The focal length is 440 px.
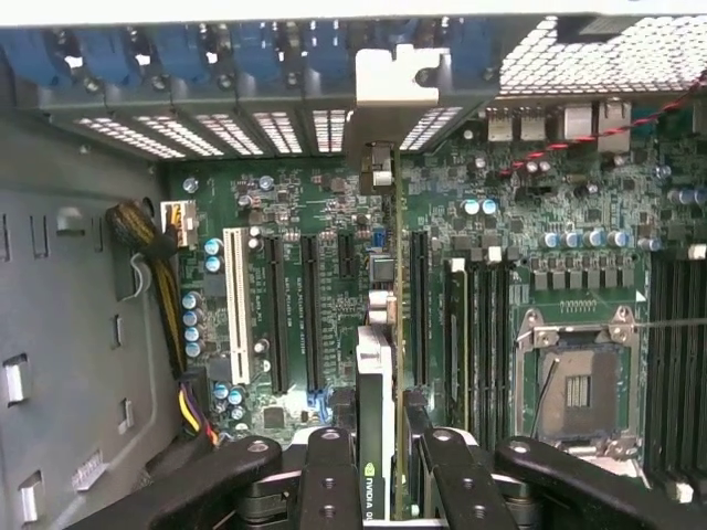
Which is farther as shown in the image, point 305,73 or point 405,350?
point 405,350

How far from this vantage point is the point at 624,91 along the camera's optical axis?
0.209 metres

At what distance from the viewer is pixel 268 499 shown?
3.66 inches

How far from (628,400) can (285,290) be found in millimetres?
220

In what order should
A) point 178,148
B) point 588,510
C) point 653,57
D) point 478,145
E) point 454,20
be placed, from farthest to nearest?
point 478,145 > point 178,148 > point 653,57 > point 454,20 > point 588,510

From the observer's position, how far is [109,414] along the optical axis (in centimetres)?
18.5

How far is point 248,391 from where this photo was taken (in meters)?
0.255

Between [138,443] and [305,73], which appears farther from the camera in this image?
[138,443]

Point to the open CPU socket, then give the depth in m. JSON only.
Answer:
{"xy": [574, 381], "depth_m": 0.262}

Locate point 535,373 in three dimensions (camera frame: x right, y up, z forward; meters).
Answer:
(0.110, -0.062, 0.260)

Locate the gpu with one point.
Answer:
(376, 366)

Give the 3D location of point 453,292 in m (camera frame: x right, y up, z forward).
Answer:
(0.057, -0.012, 0.245)

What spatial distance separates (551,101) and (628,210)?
0.089 m

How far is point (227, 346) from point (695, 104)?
28.7 cm

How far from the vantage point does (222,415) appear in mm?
257

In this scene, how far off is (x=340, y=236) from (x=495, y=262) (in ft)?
0.282

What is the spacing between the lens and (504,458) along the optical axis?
96 mm

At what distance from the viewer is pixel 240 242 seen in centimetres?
23.7

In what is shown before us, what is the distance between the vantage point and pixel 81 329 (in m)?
0.166
